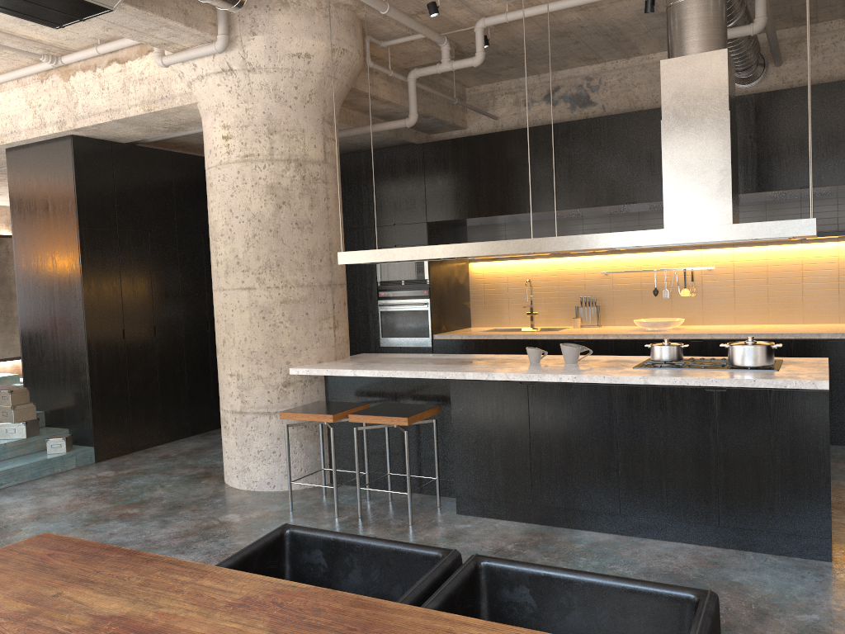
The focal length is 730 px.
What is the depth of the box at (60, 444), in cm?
665.8
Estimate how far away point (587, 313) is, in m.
7.985
